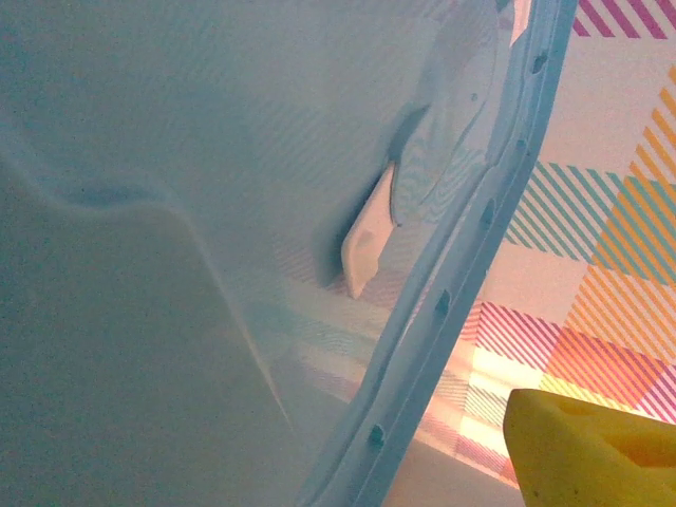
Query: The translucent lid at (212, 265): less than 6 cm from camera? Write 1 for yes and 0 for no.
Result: 0
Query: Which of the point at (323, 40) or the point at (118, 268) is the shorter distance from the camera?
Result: point at (118, 268)
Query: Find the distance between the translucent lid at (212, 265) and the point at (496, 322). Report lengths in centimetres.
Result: 41.7
